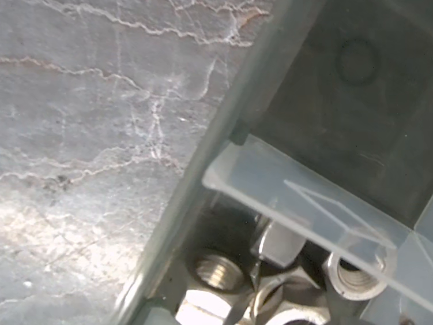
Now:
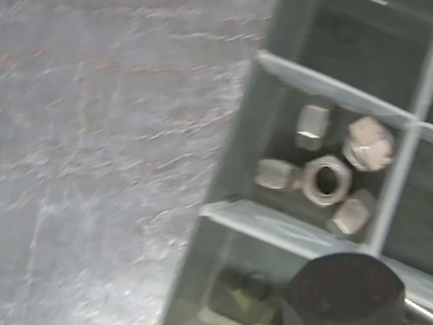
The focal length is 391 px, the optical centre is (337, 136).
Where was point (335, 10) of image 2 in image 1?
[344, 24]
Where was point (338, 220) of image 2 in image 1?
out of view
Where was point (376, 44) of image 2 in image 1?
[398, 97]
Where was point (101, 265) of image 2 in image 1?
out of view
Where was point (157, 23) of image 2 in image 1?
out of view
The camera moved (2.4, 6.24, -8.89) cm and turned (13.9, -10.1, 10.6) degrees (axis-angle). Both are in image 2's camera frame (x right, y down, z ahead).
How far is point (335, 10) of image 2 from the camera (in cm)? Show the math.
In image 1: (344, 24)
Lens distortion: small, but non-square pixels can throw off triangulation
Depth by eye ~ 22.4 cm
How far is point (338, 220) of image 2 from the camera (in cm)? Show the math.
In image 1: out of view, so can't triangulate
Depth by eye ~ 19.2 cm
